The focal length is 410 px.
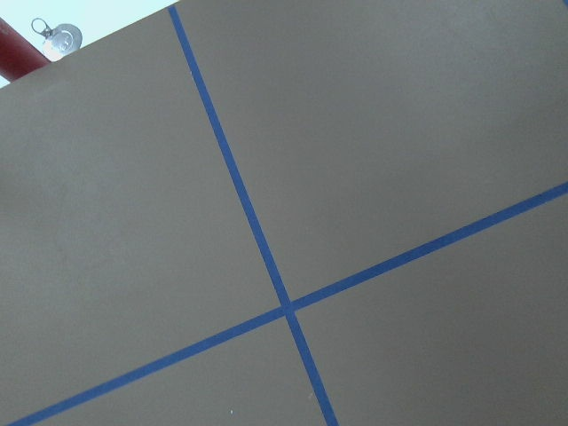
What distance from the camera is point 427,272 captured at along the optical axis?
0.395 meters

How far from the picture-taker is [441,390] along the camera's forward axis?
14.56 inches

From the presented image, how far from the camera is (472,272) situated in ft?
1.274

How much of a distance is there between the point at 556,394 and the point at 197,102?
45.6 centimetres

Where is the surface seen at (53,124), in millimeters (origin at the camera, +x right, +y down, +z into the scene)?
(-278, -109, 496)

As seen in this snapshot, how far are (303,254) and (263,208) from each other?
66 mm

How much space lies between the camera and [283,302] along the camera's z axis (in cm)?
40.9

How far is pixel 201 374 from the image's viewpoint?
405 mm

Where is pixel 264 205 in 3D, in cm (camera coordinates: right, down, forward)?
(-2.1, -1.0, 43.5)

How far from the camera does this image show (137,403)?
1.339 feet

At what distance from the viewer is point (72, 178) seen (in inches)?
18.74

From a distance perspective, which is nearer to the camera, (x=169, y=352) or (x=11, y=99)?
(x=169, y=352)

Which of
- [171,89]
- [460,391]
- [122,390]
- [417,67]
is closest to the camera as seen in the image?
[460,391]

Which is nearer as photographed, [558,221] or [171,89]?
[558,221]

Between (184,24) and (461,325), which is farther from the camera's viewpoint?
(184,24)

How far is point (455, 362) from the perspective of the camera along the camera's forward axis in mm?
373

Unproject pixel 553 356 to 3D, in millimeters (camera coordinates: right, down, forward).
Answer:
(238, 125, 362)

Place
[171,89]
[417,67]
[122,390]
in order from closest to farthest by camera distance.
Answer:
[122,390], [417,67], [171,89]

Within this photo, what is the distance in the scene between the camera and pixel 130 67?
19.58 inches

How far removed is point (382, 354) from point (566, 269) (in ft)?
0.611

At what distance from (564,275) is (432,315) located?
125 mm

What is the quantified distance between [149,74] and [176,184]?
145 millimetres

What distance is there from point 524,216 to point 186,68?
0.396 m
